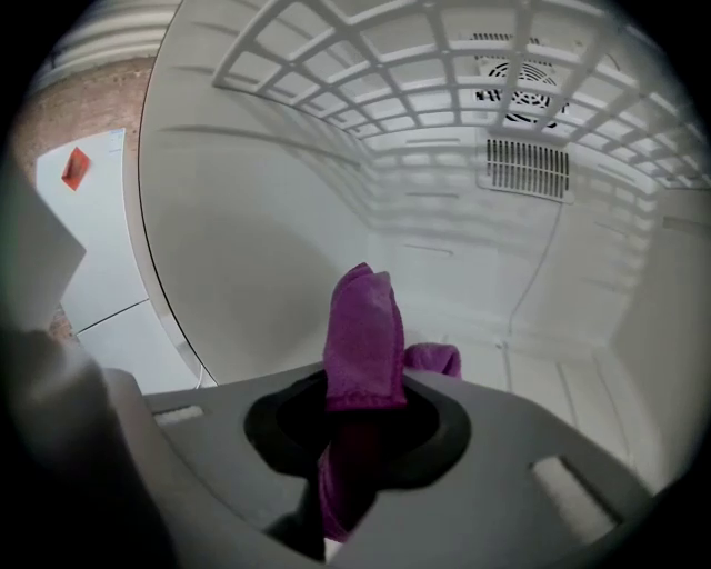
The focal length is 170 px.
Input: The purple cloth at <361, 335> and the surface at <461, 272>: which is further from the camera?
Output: surface at <461, 272>
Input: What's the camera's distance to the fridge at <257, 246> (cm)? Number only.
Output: 9.1
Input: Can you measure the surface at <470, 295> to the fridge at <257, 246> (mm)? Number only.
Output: 205
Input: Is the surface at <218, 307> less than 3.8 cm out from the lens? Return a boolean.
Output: false
